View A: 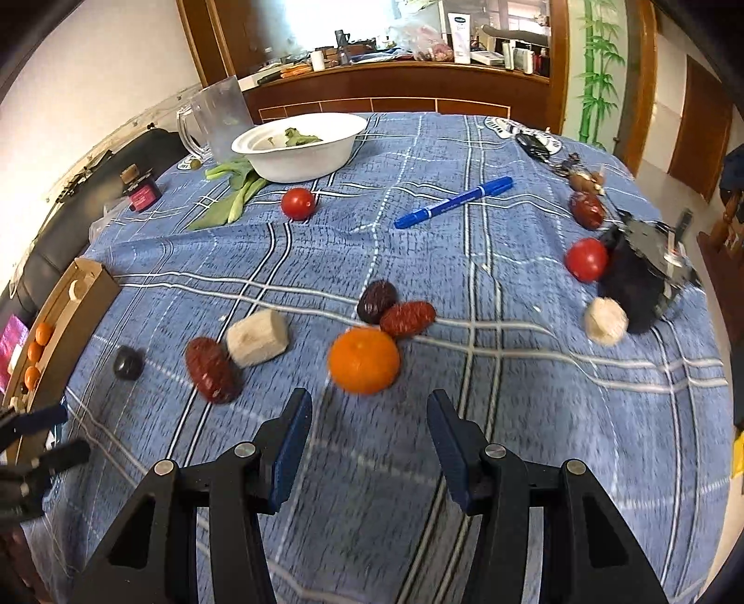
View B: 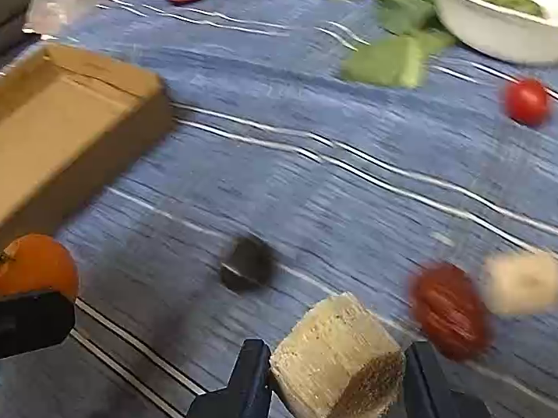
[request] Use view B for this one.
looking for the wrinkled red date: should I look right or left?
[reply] Right
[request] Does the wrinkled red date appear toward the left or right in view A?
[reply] Left
